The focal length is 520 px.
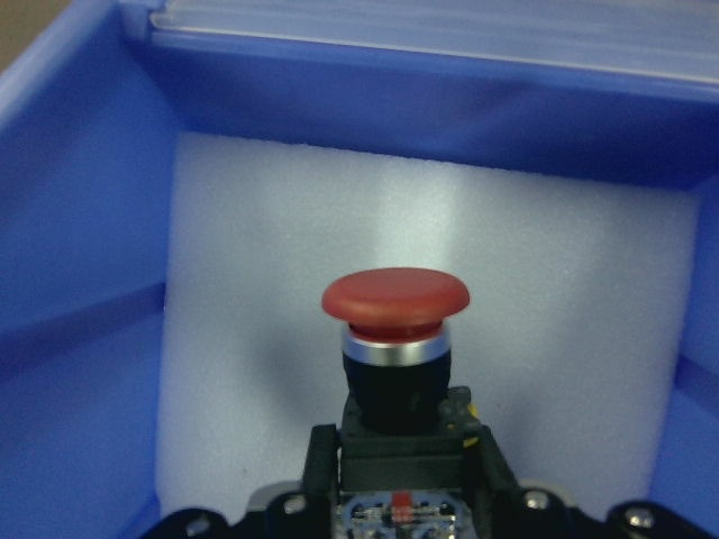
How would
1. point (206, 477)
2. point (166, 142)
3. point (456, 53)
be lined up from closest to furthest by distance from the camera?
point (456, 53)
point (166, 142)
point (206, 477)

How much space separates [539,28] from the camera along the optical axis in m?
0.14

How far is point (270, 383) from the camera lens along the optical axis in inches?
7.39

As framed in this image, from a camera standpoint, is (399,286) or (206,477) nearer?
(399,286)

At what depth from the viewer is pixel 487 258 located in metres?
0.17

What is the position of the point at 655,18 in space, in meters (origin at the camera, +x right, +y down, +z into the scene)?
(0.079, -0.068, 0.140)

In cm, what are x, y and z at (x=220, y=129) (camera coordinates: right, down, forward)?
(-4.7, -4.7, 17.6)

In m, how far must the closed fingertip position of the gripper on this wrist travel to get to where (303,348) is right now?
0.05

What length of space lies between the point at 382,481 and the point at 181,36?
129 millimetres

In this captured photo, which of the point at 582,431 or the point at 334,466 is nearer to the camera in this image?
the point at 334,466

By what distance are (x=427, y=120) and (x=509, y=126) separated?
0.02 m

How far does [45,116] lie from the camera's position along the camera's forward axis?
0.385 ft

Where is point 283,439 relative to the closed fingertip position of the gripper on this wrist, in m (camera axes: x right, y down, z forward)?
(-0.040, 0.004, 0.030)

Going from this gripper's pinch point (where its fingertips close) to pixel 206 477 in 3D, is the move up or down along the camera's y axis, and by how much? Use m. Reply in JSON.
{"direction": "down", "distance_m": 0.020}

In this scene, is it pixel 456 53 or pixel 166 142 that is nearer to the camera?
pixel 456 53

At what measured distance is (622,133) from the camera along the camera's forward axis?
5.69 inches

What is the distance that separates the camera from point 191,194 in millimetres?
182

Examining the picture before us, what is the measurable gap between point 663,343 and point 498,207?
70mm

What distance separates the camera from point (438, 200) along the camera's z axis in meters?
0.17

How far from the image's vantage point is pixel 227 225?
0.18m

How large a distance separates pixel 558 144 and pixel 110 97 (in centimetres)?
12.6

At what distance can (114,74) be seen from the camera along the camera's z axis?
0.453 ft

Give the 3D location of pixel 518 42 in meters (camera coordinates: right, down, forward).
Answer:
(0.040, -0.058, 0.132)

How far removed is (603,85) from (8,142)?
13.7 centimetres

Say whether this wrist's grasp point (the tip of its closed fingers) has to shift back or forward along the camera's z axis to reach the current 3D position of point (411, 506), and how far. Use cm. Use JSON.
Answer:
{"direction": "back", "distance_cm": 2.1}

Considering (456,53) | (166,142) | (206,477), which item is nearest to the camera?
(456,53)

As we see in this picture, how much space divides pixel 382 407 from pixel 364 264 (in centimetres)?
5.5
